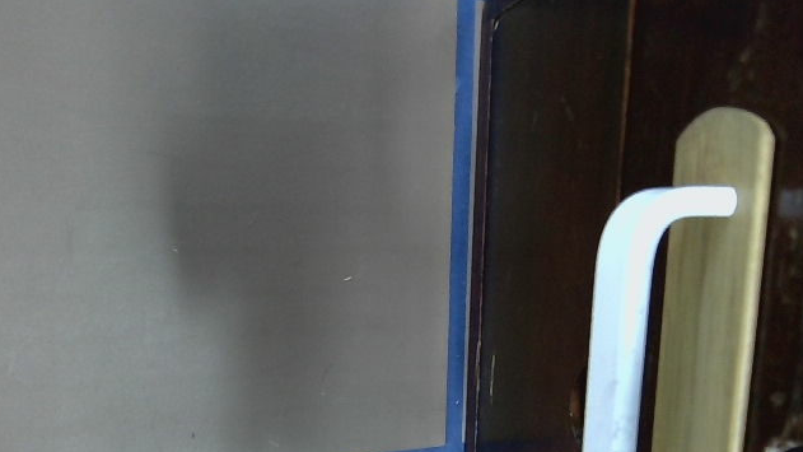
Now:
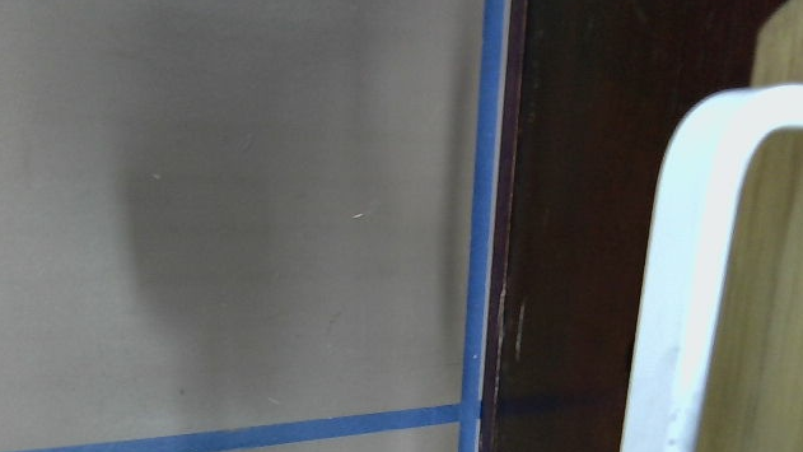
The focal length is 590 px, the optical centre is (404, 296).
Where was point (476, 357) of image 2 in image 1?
[458, 403]
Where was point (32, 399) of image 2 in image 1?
[64, 442]
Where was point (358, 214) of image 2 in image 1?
[348, 277]
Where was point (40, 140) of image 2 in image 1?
[79, 222]
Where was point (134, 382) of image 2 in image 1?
[152, 427]
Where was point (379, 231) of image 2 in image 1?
[367, 291]
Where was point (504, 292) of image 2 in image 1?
[479, 343]
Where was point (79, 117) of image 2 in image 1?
[112, 203]
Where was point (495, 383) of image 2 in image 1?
[475, 427]
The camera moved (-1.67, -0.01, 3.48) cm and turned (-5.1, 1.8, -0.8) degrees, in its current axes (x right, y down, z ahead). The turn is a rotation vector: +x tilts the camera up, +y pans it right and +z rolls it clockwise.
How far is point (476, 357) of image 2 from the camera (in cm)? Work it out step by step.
Match in image 1: (458, 403)
Lens distortion: small
Without the rotation = (458, 403) rotated by (5.1, -1.8, 0.8) degrees = (438, 350)
Parallax in x = 438 - 476 = -38 px
Pixels from centre = 438 - 404 = 34 px
Depth = (focal length * move right - pixels from centre * move ahead) / parallax = (590 * (-1.67) - 34 * 3.48) / (-38) = (-985.3 - 118.32) / (-38) = -1103.62 / (-38) = 29.0 cm
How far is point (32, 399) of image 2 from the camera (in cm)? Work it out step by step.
Match in image 1: (64, 442)
Lens distortion: small
Without the rotation = (64, 442) rotated by (5.1, -1.8, 0.8) degrees = (43, 385)
Parallax in y = 385 - 399 = -14 px
Pixels from centre = 385 - 296 = 89 px
Depth = (focal length * move down - pixels from centre * move ahead) / parallax = (590 * (-0.01) - 89 * 3.48) / (-14) = (-5.9 - 309.72) / (-14) = -315.62 / (-14) = 22.5 cm
